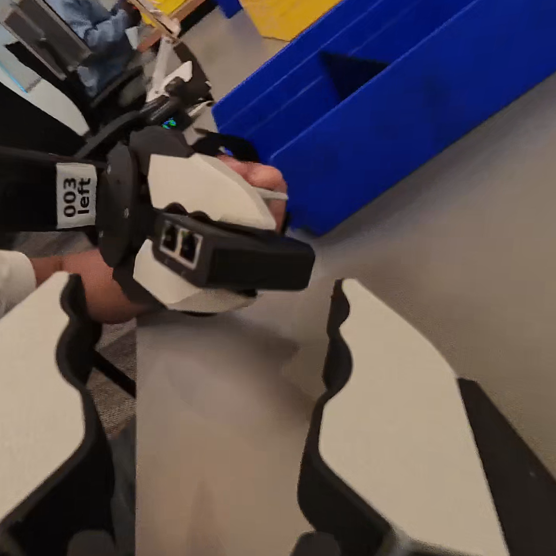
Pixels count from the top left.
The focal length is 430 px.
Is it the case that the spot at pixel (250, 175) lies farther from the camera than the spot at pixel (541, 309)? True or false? false
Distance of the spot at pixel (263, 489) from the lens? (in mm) Around 276 mm.
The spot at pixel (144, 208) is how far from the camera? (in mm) Somewhere near 238 mm.
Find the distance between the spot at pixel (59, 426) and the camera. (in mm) 68 mm, roughly.
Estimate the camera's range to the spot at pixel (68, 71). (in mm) That's 1746 mm.
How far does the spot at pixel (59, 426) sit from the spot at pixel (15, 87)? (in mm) Straight line: 5746 mm.
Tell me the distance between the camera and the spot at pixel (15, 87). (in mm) About 4541 mm.
